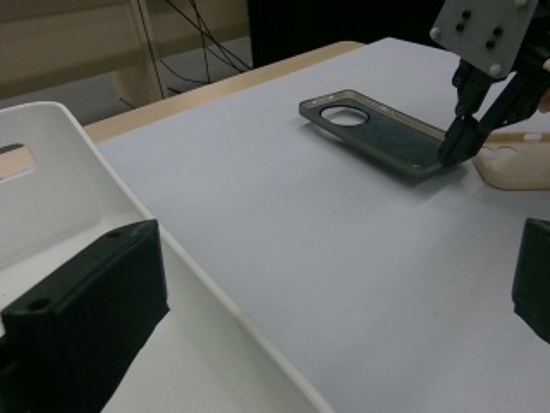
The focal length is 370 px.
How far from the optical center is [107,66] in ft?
5.164

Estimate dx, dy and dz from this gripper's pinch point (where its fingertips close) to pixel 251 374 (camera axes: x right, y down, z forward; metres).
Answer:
(-0.028, 0.051, 0.018)

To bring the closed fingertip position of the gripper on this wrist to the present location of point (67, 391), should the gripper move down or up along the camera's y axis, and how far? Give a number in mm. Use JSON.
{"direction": "down", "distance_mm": 23}

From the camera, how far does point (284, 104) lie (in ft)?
1.492

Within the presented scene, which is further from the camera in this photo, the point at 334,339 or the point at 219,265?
the point at 219,265

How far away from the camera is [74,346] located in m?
0.065

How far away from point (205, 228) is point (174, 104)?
0.286 metres

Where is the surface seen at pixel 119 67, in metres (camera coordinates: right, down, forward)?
(-0.639, -0.574, 1.603)

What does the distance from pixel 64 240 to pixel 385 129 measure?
0.293 meters

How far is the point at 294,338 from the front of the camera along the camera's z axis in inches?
8.41

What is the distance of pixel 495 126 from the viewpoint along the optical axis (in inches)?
10.45

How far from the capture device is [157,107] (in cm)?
51.6

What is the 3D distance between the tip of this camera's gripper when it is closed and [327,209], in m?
0.190

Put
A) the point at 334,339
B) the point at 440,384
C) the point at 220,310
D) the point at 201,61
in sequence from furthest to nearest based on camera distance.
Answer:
the point at 201,61
the point at 334,339
the point at 440,384
the point at 220,310

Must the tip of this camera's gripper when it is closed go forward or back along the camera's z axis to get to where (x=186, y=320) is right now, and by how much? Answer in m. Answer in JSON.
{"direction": "forward", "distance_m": 0.086}

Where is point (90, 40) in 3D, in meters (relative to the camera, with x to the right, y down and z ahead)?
(-0.702, -0.635, 1.488)

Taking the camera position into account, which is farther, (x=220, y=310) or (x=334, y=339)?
(x=334, y=339)

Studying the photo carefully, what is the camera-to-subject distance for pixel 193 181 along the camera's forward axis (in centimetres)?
34.2

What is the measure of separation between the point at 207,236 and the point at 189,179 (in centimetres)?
7.9

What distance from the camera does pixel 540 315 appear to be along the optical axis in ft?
0.260

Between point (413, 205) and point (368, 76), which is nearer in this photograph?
point (413, 205)

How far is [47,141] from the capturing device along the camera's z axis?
0.260 metres

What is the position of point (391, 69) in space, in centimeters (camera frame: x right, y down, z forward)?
(16.7, -19.7, 52.3)

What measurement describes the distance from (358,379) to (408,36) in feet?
3.992

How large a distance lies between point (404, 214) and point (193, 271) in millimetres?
207

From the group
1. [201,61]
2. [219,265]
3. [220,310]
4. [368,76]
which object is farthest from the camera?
[201,61]

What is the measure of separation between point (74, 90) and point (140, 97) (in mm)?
677
